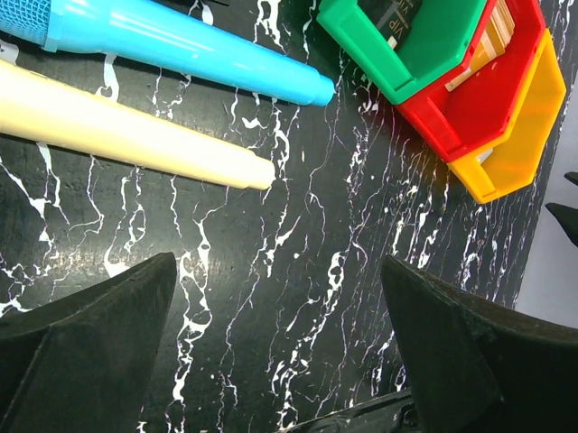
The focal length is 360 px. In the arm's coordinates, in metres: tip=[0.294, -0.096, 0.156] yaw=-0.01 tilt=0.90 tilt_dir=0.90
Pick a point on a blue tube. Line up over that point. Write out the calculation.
Blue tube: pixel (141, 31)
Where the gripper would land: (161, 212)
Offset right in the picture ≈ -0.018 m
Offset up in the picture ≈ 0.110 m
Picture right, in the arm's axes = (cos(yaw), sin(yaw)) = (cos(-0.01), sin(-0.01)) = (1.000, -0.010)
Picture up, in the arm's axes = (-sin(yaw), cos(yaw)) = (0.010, 1.000)
Move = offset right · picture right + offset up · picture up = -0.018 · (1.000, -0.010) + 0.110 · (0.010, 1.000) = (-0.017, 0.110) m
Goal = tip + move = (0.294, -0.096) + (-0.017, 0.110) = (0.277, 0.014) m
Length of the move = √((-0.017)² + 0.110²) = 0.111 m
Lined up already (within 0.02 m)? 0.111 ≥ 0.02, so no
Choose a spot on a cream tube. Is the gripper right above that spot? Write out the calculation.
Cream tube: pixel (42, 108)
Where the gripper would land: (161, 212)
Offset right in the picture ≈ -0.069 m
Offset up in the picture ≈ 0.066 m
Picture right, in the arm's axes = (cos(yaw), sin(yaw)) = (cos(-0.01), sin(-0.01)) = (1.000, -0.010)
Picture up, in the arm's axes = (-sin(yaw), cos(yaw)) = (0.010, 1.000)
Move = offset right · picture right + offset up · picture up = -0.069 · (1.000, -0.010) + 0.066 · (0.010, 1.000) = (-0.068, 0.067) m
Goal = tip + move = (0.294, -0.096) + (-0.068, 0.067) = (0.226, -0.029) m
Length of the move = √((-0.068)² + 0.067²) = 0.095 m
Lined up (within 0.02 m)? 0.095 ≥ 0.02, so no
